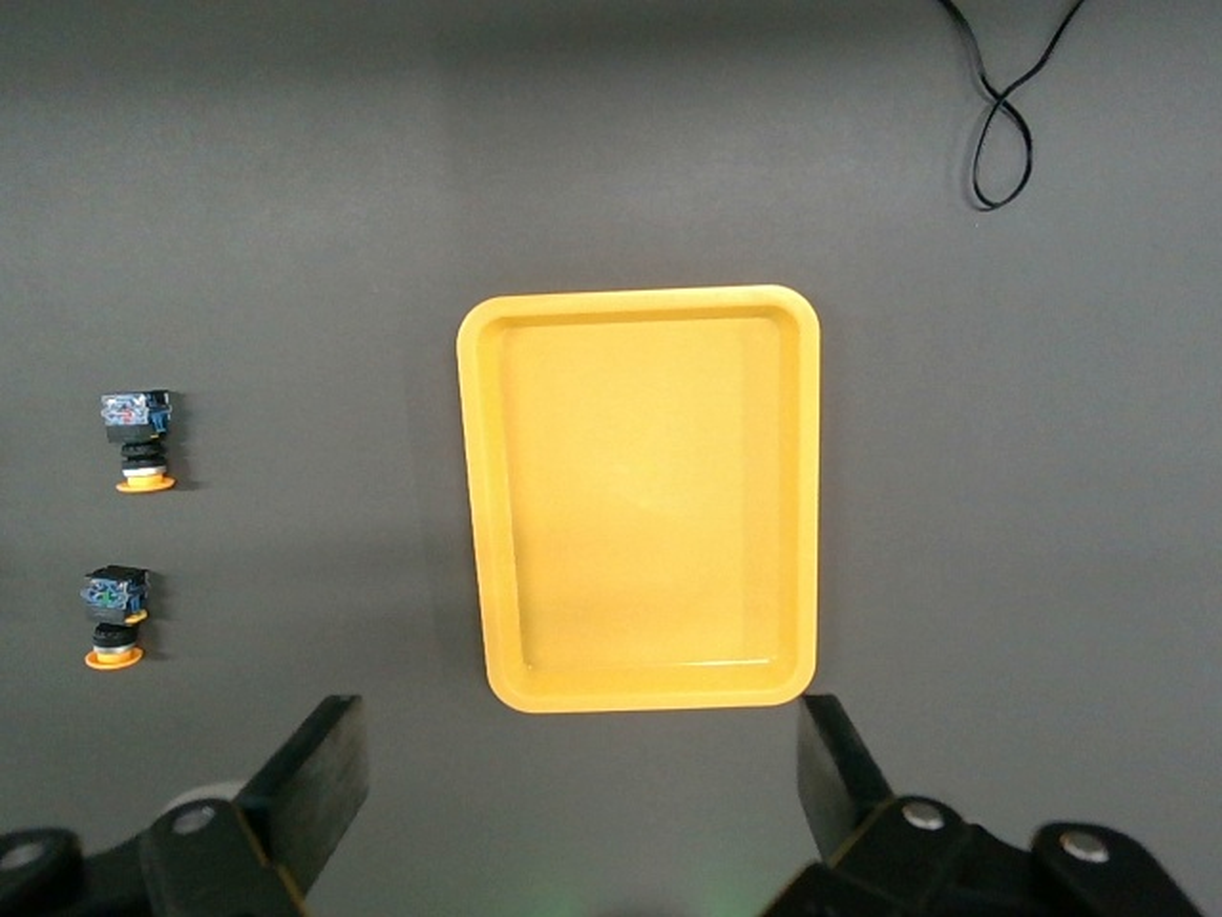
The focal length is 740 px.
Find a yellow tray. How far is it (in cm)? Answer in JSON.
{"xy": [642, 425], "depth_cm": 57.4}
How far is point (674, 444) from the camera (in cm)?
57.7
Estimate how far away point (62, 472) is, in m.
0.594
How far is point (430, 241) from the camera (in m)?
0.550
